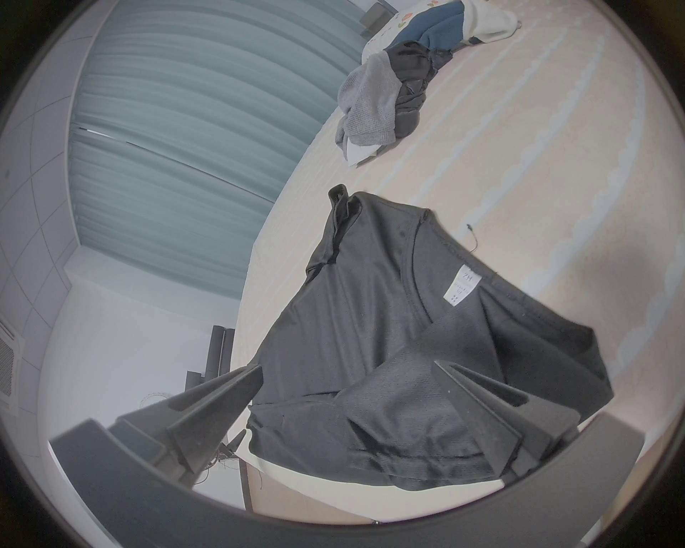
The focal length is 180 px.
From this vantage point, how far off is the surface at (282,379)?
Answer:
The distance from the camera to the surface at (282,379) is 322 millimetres.
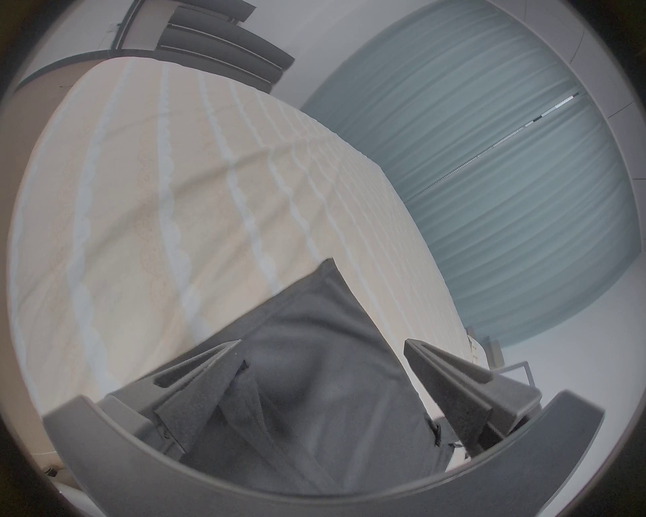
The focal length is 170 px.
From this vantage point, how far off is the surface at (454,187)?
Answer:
The distance from the camera to the surface at (454,187) is 1128 millimetres.
